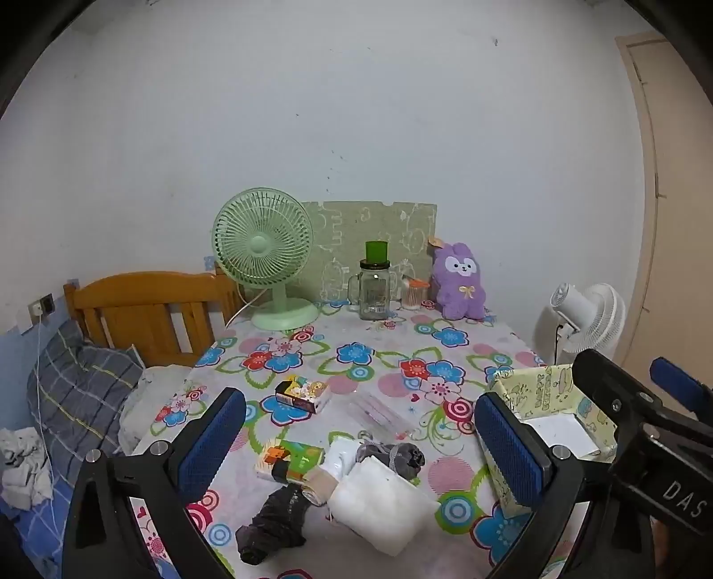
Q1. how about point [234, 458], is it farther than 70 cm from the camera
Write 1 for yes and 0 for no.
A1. 0

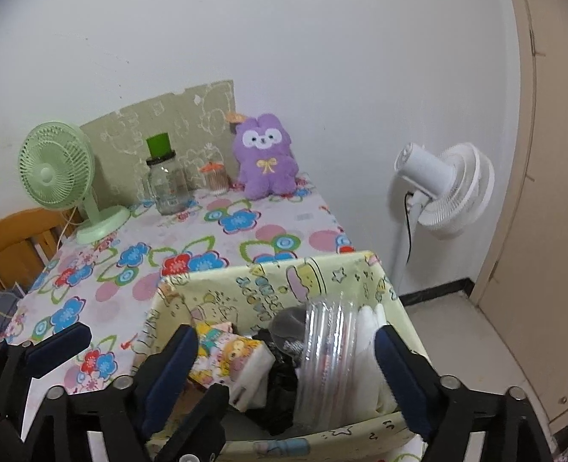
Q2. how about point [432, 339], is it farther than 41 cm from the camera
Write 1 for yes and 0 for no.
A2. 1

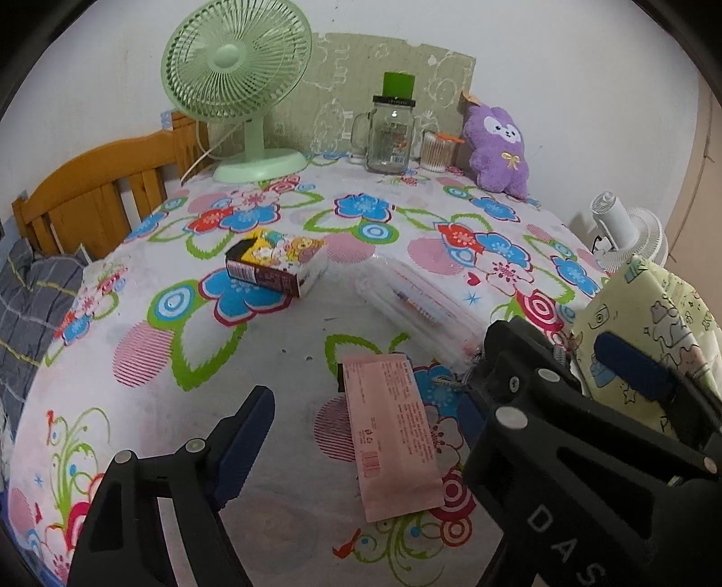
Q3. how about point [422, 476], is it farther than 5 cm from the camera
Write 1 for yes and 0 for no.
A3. 1

